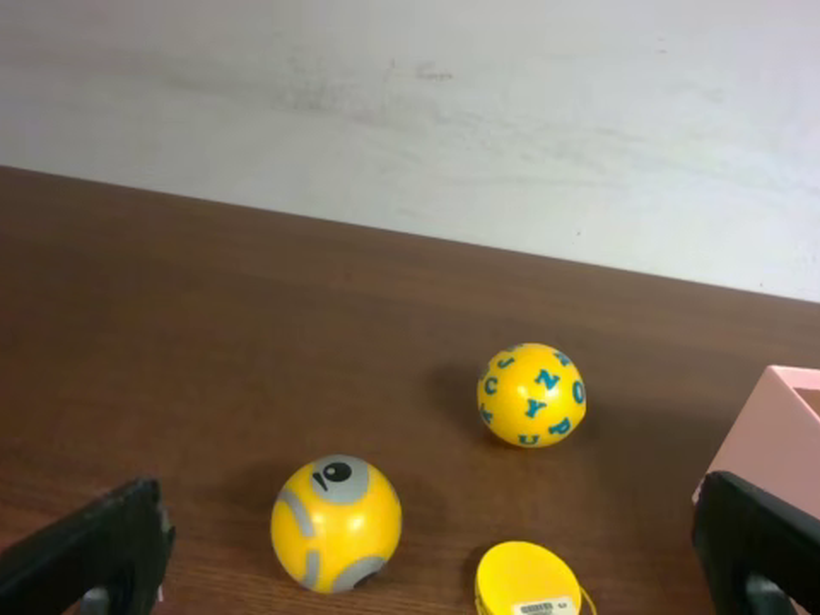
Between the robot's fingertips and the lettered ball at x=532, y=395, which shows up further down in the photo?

the robot's fingertips

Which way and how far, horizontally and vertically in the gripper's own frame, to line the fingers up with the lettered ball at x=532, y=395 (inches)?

right: 2.1 inches, down: 4.4 inches

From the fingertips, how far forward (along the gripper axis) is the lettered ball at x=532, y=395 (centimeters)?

around 19.4 centimeters

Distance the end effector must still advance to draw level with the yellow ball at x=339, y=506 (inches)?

around 3.9 inches

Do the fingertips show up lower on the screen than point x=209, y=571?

no

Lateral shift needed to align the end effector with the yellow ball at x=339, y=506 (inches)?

left: 1.6 inches

